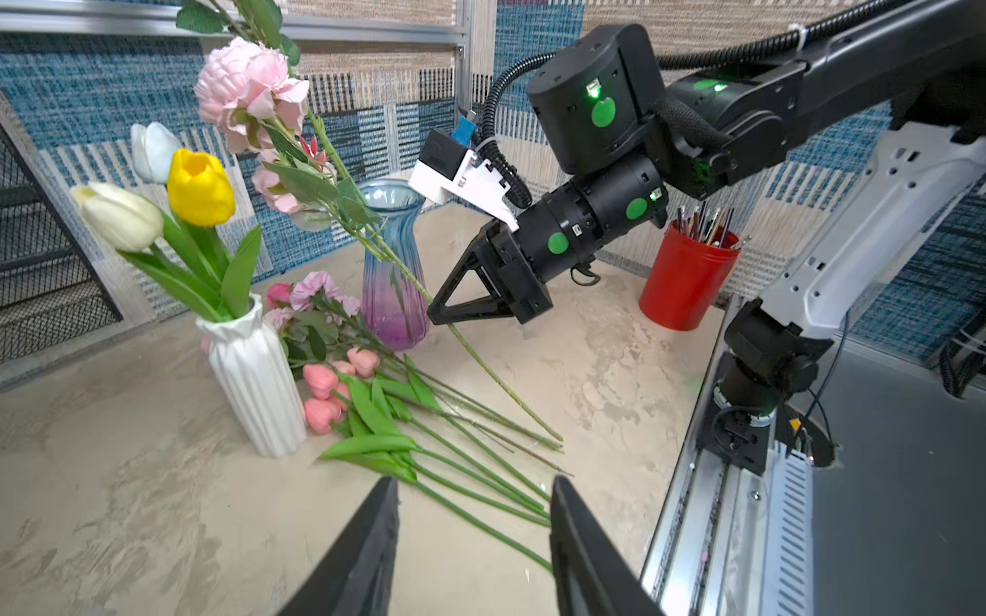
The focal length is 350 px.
Q1. Test item: indicate whether the soft pink rose at column 248, row 91 is located left or right of the gripper. Answer in a sentence.
A1. Relative to the end effector, the soft pink rose at column 248, row 91 falls on the left.

Q2. how far do I still have to push forward to be even with the soft pink rose at column 248, row 91
(in meters) A rough figure will do. Answer in a sentence.
A2. Counting only the direction the gripper points, the soft pink rose at column 248, row 91 is ahead of the jaw tips by 0.20 m.

Q3. How far above or below the gripper's pointing line is the soft pink rose at column 248, row 91 in the wrist camera image, in meters? A rough figure will do. Answer in a sentence.
A3. The gripper-frame vertical offset from the gripper line to the soft pink rose at column 248, row 91 comes out to 0.10 m up.

